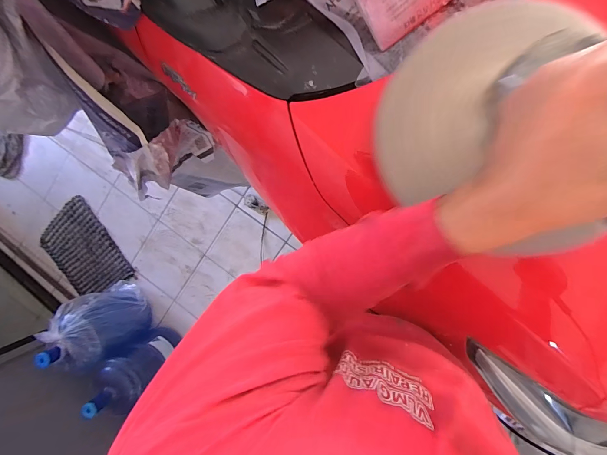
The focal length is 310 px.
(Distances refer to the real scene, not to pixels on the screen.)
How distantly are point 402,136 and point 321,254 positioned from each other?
150mm

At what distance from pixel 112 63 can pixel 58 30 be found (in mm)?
140

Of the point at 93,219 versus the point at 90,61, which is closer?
the point at 90,61

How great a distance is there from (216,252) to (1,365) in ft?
2.945

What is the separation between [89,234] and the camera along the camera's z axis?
1.554 m

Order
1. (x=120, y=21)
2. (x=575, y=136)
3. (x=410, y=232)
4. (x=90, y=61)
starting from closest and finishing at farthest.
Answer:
(x=575, y=136), (x=410, y=232), (x=120, y=21), (x=90, y=61)

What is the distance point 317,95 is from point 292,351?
29.5 cm

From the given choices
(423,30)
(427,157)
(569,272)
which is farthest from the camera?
(569,272)

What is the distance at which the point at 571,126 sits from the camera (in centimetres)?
15.4

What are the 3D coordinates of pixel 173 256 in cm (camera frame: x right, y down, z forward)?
(-66.3, 14.9, 155.8)

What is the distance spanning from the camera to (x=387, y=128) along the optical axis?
33.0 centimetres

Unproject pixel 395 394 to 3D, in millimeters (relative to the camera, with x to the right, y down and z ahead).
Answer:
(78, 140, 258)

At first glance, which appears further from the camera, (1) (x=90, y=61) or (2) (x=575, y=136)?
(1) (x=90, y=61)

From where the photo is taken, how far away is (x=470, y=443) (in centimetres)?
25.3

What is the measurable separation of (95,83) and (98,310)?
1068mm

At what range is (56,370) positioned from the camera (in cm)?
115.1

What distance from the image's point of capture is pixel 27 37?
0.393 meters

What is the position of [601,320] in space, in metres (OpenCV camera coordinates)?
(0.833, 0.259, 0.857)

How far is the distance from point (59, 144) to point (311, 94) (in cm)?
164.9

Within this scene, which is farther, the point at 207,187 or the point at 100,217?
the point at 100,217

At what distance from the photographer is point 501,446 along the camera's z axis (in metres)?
0.301

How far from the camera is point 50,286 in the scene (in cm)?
151.3

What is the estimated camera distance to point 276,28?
381 mm
